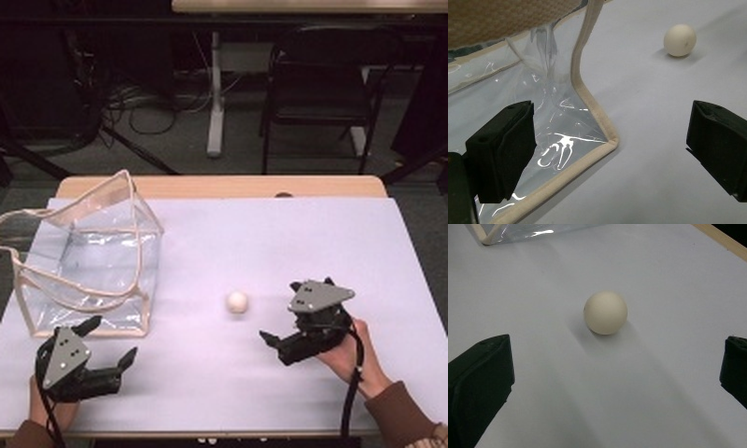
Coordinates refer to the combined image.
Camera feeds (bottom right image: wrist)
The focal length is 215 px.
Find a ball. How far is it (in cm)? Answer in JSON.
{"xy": [605, 313], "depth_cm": 17.8}
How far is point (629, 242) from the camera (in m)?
0.312
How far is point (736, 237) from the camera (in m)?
1.443
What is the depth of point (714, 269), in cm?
30.5
